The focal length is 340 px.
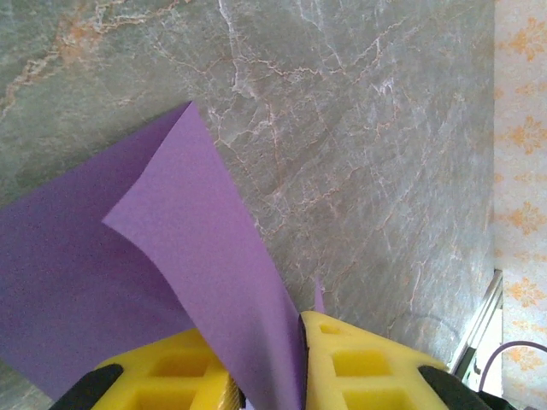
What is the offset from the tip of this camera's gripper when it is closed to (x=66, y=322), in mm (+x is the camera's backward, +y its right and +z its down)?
(-8, -63, 1)

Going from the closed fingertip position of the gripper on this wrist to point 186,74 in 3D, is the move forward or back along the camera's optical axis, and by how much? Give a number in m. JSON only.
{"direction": "forward", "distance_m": 0.035}

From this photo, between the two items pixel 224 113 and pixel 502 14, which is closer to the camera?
pixel 224 113

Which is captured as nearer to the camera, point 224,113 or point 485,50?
point 224,113

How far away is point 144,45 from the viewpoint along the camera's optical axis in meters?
0.116

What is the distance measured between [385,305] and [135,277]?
0.705 ft

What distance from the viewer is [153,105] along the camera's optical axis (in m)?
0.120

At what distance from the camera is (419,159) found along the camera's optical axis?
29.9cm

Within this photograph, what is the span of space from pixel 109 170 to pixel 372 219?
186 millimetres

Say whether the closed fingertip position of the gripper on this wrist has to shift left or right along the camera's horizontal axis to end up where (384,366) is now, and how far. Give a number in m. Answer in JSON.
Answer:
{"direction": "right", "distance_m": 0.022}

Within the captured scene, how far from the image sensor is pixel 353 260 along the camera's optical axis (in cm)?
22.7

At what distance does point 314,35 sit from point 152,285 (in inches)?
6.01

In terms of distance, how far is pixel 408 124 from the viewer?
0.911 feet

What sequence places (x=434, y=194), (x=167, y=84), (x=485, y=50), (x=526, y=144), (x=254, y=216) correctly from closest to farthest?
(x=167, y=84) → (x=254, y=216) → (x=434, y=194) → (x=485, y=50) → (x=526, y=144)

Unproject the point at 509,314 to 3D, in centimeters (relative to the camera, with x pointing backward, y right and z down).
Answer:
(-63.3, 45.7, 20.7)

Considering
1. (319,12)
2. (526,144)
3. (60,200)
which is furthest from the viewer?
(526,144)

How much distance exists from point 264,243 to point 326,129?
3.07 inches

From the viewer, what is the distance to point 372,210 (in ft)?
0.791

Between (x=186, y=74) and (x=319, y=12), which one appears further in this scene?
(x=319, y=12)

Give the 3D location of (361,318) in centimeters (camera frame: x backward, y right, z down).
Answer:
(-23.9, 6.5, 8.0)

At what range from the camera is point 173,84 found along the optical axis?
0.125m

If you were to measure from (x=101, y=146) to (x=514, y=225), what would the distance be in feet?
2.203

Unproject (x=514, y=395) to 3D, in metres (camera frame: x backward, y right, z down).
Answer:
(-0.670, 0.492, 0.381)

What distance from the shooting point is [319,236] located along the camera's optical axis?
197mm

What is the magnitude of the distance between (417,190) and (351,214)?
0.371ft

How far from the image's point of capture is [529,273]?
1.927 feet

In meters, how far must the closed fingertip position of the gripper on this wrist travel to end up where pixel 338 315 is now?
0.137
